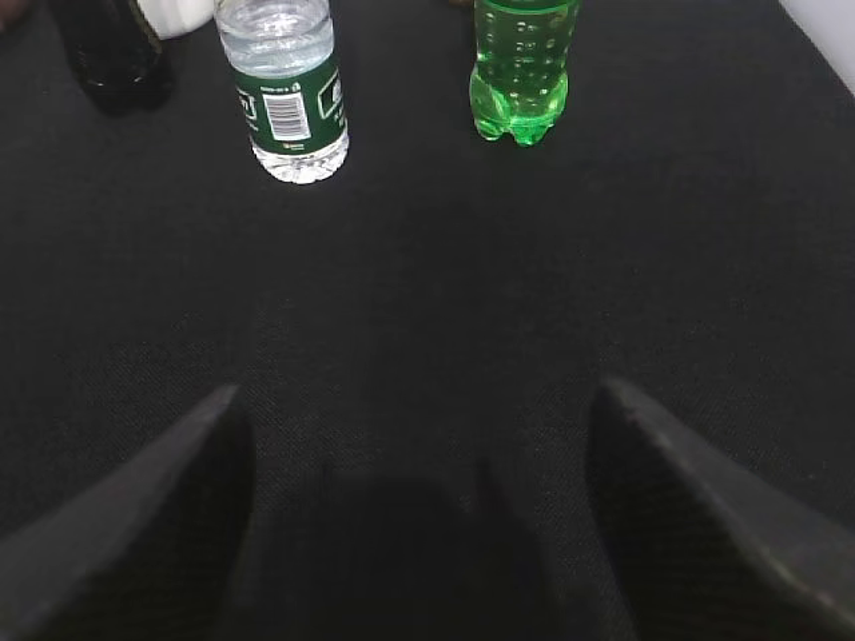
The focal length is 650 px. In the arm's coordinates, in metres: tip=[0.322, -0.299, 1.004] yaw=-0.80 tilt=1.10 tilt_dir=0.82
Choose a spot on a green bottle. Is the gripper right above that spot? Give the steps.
Green bottle: at (524, 68)
Going straight down, the gripper lands at: (456, 625)
Offset right in the image ≈ 0.052 m
Offset up in the image ≈ 0.274 m
Image right, in the arm's axes = (cos(yaw), sin(yaw)) = (cos(-0.80), sin(-0.80)) = (0.697, -0.717)
Image up, in the arm's axes = (-sin(yaw), cos(yaw)) = (0.717, 0.697)
Move = offset right × image right + offset up × image up = 0.052 × (0.697, -0.717) + 0.274 × (0.717, 0.697) = (0.233, 0.154) m
Goal = tip + move = (0.322, -0.299) + (0.233, 0.154) = (0.555, -0.145) m
Distance to move = √(0.233² + 0.154²) = 0.279 m
Lined up (within 0.02 m)? 0.279 ≥ 0.02, so no
